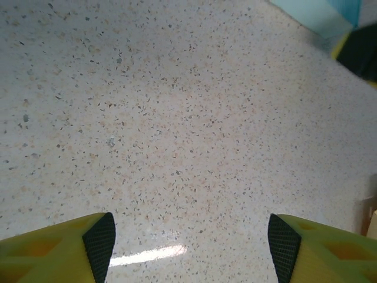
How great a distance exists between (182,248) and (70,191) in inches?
5.06

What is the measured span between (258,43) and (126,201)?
0.24 metres

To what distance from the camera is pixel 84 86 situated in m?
0.19

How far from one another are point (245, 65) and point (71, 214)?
23.6 centimetres

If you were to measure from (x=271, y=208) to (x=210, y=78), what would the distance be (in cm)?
19.1

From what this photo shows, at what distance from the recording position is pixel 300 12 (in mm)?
294

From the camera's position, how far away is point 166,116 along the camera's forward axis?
0.22 m

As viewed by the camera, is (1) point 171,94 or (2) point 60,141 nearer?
(2) point 60,141

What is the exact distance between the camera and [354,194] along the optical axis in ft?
1.37

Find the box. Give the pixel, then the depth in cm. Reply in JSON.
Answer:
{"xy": [318, 12], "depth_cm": 29.0}

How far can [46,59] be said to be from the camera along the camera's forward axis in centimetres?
17.2

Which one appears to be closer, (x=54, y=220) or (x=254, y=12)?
(x=54, y=220)

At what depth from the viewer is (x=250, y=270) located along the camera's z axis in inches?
11.57

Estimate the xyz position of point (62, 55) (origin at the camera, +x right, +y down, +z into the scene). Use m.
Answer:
(-0.098, -0.067, 0.177)

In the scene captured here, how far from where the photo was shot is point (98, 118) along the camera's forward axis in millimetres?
193

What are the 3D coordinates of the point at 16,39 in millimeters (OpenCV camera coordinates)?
(-123, -73, 162)

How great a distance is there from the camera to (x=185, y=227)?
24.1cm

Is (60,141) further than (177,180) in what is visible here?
No
